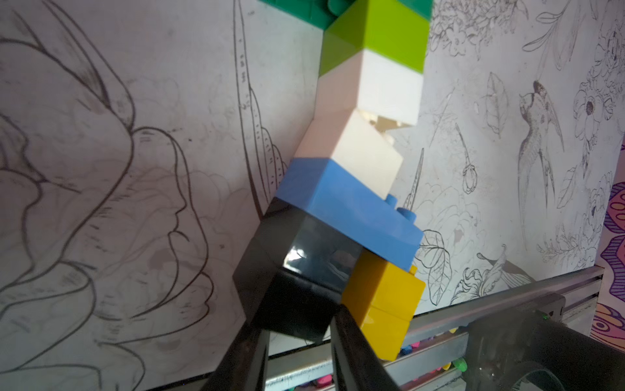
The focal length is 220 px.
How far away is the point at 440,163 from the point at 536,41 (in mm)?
151

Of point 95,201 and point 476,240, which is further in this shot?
point 476,240

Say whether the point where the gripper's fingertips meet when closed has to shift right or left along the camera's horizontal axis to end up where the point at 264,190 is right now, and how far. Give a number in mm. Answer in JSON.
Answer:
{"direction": "left", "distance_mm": 17}

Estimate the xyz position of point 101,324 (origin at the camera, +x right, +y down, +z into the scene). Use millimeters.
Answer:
(-73, 45, 79)

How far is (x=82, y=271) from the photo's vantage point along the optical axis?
0.075 m

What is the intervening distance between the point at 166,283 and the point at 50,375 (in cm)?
4.3

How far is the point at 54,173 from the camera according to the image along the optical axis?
6.9 cm

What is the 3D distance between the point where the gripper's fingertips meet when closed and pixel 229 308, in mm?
34

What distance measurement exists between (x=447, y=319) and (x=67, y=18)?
26.5 cm

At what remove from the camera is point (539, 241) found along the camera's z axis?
9.72 inches

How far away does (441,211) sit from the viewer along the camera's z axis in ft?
0.526

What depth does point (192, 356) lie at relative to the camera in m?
0.095

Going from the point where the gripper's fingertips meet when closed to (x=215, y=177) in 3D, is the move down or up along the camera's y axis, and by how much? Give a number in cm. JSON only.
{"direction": "up", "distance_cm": 5.6}

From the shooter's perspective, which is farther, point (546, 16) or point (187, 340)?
point (546, 16)

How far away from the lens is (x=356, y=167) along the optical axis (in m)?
0.079

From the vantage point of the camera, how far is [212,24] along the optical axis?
0.082 metres

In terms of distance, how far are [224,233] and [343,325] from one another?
0.058 meters

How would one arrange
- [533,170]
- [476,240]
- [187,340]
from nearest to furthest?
[187,340] < [476,240] < [533,170]

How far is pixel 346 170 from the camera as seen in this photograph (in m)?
0.076

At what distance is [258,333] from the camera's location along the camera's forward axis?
0.244 ft

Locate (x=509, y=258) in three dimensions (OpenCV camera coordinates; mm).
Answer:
(208, 63, 219)

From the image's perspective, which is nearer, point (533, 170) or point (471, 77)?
point (471, 77)

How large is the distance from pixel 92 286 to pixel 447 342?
0.780 feet

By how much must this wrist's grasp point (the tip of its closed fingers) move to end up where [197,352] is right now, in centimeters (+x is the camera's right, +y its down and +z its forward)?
(-4.6, 1.5, 0.0)

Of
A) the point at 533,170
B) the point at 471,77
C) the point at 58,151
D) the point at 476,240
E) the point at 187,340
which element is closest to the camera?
the point at 58,151

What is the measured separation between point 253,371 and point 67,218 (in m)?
0.076

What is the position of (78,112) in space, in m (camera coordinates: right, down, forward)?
(-0.071, -0.024, 0.070)
